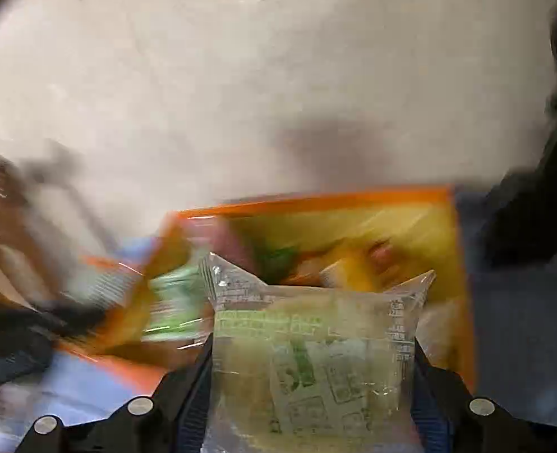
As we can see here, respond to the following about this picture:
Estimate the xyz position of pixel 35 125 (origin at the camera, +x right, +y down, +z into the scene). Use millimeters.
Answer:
(-349, -147, 387)

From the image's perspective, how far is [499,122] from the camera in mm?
311

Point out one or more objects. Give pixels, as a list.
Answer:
- clear-wrapped round yellow cake (311, 374)

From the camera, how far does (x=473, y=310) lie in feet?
1.06

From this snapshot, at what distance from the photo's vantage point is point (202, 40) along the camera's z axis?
0.30 metres

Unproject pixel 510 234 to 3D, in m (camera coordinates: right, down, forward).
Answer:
(0.241, 0.005, 0.302)

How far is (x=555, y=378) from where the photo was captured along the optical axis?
0.23 m

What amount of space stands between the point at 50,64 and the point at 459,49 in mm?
455

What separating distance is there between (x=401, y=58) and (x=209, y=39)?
18.7 cm

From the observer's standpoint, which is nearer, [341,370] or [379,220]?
[341,370]

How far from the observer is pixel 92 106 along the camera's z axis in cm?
36.6

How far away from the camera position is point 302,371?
99mm

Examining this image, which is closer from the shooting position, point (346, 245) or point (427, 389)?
point (427, 389)

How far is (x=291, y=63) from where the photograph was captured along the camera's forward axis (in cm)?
31.2

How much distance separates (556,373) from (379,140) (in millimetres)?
315

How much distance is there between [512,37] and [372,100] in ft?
0.54

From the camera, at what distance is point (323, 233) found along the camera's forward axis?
392mm
